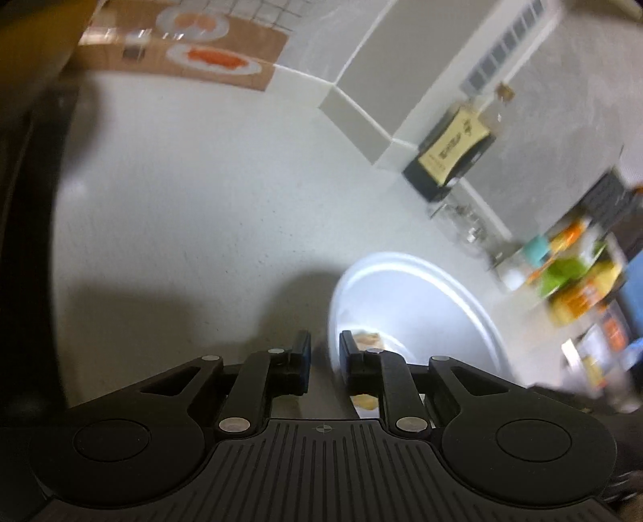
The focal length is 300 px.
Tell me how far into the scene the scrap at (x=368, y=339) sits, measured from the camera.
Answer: In this image, the depth of the scrap at (x=368, y=339) is roughly 19.4 cm.
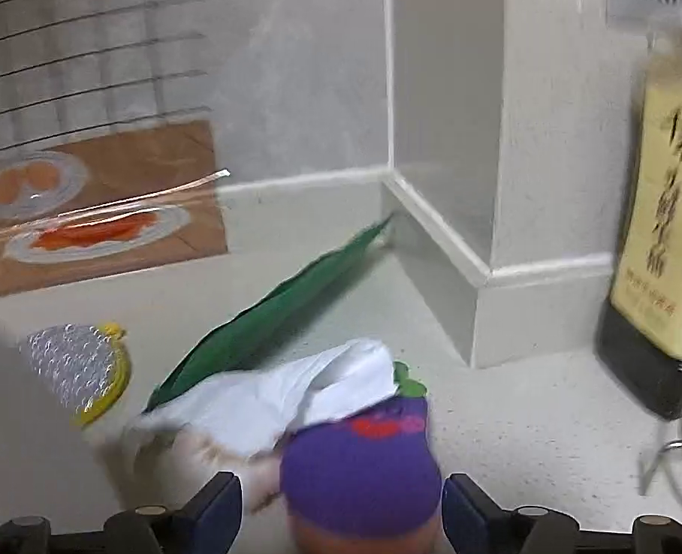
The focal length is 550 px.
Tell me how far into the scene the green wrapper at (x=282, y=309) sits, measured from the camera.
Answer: In this image, the depth of the green wrapper at (x=282, y=309) is roughly 34.9 cm.
